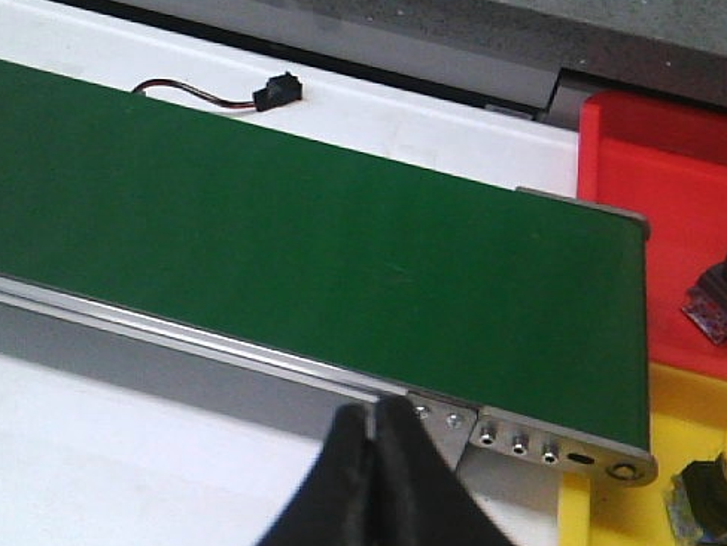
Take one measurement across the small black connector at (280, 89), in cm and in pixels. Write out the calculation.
Actual size ≈ 3.8 cm
Edge pixels: (254, 99), (300, 83)
Apparent size = sqrt((300 - 254)^2 + (99 - 83)^2) = 49 px
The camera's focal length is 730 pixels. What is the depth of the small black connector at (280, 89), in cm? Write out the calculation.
Distance from the camera = focal length * actual size / apparent size = 730 * 3.8 / 49 = 56.6 cm
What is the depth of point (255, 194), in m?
0.399
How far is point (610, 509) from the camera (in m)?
0.376
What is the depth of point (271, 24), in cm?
59.7
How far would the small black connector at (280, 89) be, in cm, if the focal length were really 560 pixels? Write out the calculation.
Distance from the camera = focal length * actual size / apparent size = 560 * 3.8 / 49 = 43.4 cm
